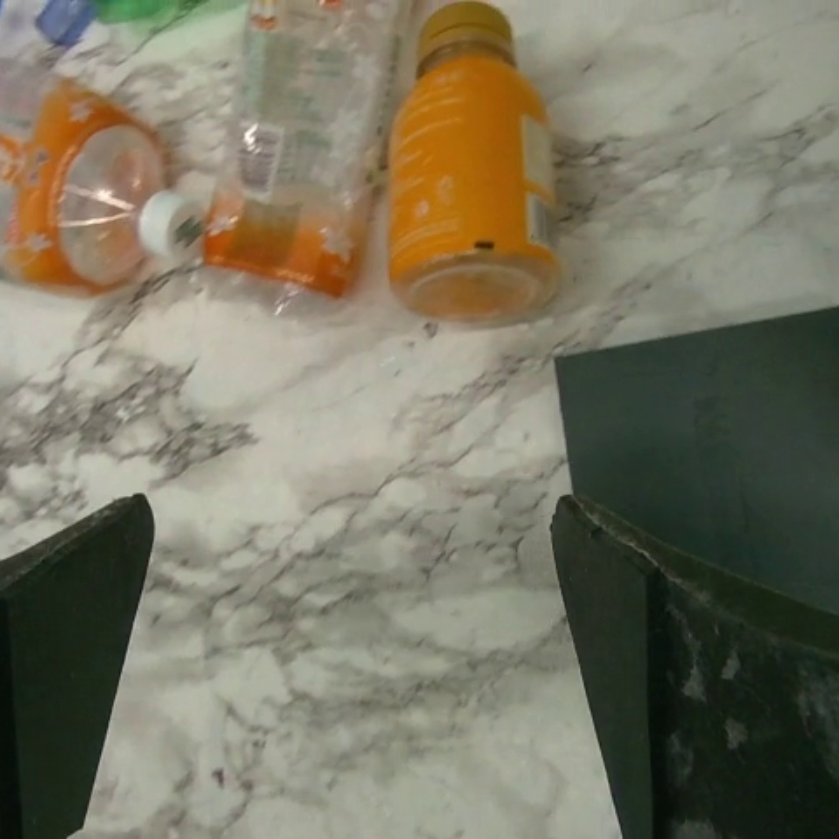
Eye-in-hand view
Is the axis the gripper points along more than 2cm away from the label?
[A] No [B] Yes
[B] Yes

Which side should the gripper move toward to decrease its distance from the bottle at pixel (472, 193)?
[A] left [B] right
[B] right

